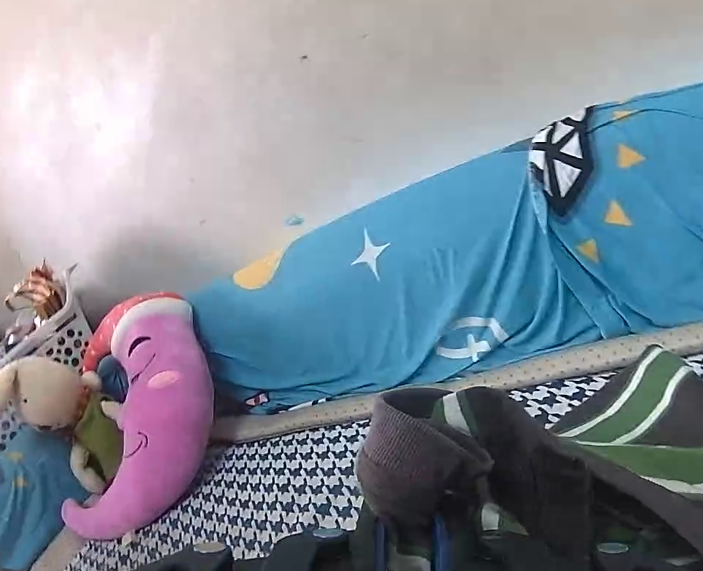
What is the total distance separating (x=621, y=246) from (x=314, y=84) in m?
0.366

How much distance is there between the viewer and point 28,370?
0.646 meters

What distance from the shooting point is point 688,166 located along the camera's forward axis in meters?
0.326

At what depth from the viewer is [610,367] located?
370 mm

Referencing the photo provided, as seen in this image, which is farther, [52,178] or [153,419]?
[52,178]

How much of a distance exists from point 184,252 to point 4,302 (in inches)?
35.71

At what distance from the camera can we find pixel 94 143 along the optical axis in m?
0.815

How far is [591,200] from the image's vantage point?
378 millimetres

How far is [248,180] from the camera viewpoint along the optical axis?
682mm

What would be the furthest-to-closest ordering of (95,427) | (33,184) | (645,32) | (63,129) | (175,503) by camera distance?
1. (33,184)
2. (63,129)
3. (95,427)
4. (175,503)
5. (645,32)

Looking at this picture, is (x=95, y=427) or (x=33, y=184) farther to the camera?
(x=33, y=184)

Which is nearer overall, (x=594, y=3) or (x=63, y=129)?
(x=594, y=3)

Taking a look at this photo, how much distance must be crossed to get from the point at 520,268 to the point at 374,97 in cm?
24.3

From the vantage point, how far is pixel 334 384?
0.592 meters

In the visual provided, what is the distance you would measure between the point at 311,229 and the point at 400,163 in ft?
0.514

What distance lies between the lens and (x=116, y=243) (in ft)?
2.955

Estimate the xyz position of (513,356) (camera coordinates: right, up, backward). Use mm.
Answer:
(139, -59, -447)

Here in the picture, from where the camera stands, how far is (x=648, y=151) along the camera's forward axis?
0.344m

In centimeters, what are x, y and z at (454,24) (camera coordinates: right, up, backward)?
(8.9, 24.9, -46.1)

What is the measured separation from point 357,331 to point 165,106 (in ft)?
1.395

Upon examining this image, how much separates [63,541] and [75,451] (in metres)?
0.132

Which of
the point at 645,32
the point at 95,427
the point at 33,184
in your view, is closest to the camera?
the point at 645,32

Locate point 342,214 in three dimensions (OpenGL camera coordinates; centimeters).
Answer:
(-1.2, 8.3, -63.2)
